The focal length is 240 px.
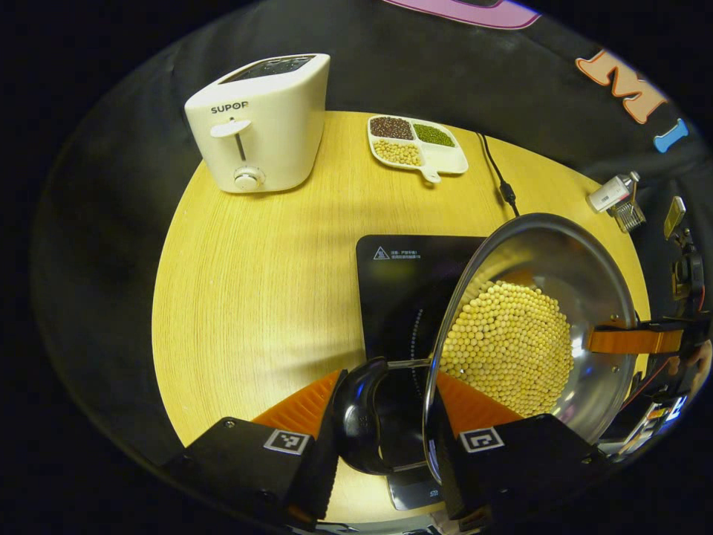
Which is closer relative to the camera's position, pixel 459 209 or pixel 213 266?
pixel 213 266

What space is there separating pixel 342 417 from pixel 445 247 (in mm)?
176

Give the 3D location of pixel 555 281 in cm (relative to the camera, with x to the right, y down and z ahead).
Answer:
(20.9, 1.6, 18.7)

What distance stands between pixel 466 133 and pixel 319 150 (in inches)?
12.30

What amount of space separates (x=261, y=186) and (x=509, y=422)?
29.2 centimetres

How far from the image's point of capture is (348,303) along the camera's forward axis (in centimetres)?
21.7

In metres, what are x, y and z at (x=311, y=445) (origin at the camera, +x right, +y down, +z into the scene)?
(-0.019, 0.071, 0.061)

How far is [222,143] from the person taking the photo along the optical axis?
16.5 centimetres

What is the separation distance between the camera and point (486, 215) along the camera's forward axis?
0.29 meters

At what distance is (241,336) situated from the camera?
192 mm

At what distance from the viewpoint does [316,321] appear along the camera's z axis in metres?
0.21

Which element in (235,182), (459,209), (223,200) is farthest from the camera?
(459,209)

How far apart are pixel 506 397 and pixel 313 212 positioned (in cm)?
28.7

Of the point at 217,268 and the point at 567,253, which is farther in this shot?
the point at 217,268

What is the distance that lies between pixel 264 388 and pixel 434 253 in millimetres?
207

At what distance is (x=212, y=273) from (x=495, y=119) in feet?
1.93

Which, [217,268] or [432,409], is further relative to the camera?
[217,268]

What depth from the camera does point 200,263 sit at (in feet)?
0.70

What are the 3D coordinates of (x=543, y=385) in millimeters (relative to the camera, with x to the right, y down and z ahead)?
(181, 135, 153)

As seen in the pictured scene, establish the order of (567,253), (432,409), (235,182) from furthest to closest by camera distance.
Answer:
(235,182) → (567,253) → (432,409)

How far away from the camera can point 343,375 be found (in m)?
0.13

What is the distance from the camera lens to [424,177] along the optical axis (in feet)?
0.98

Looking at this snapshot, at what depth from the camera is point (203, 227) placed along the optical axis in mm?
231
